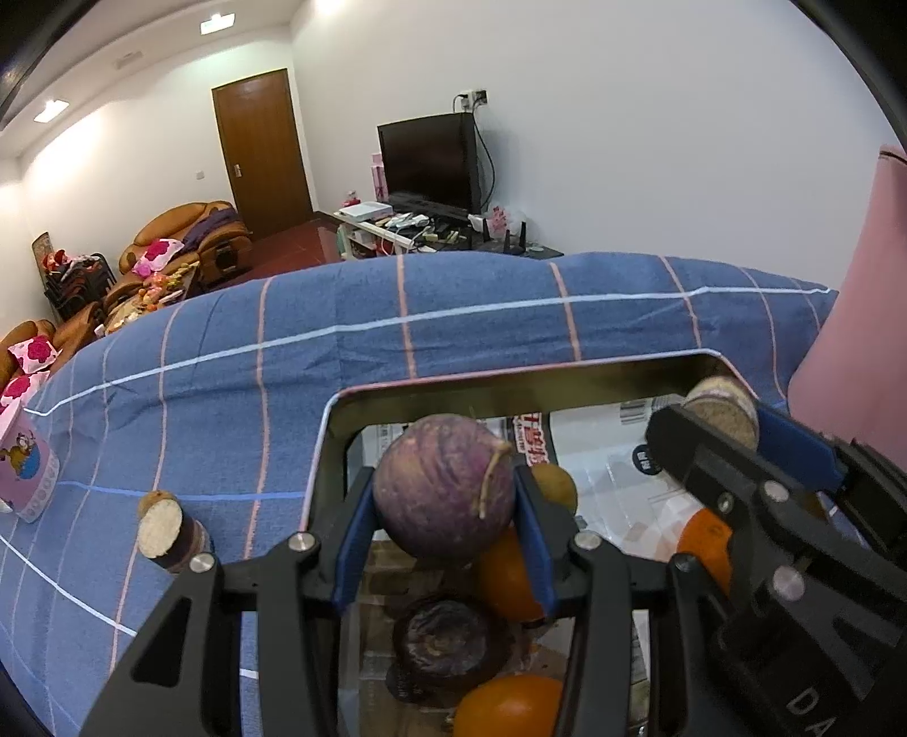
> Looking at the blue checked cloth @ (227, 369), would the dark wrinkled fruit @ (448, 641) have to come closer to the camera or go farther from it to end up there?
(1) closer
(2) farther
(2) farther
> In the wrist camera image, does the blue checked cloth @ (227, 369) need to be moved right or left to be at the small brown fruit @ (559, 488)?
(1) right
(2) left
(1) right
> In the photo, does the metal tray @ (511, 386) lie right or left of the blue checked cloth @ (227, 369)?
(1) left
(2) right
(2) right
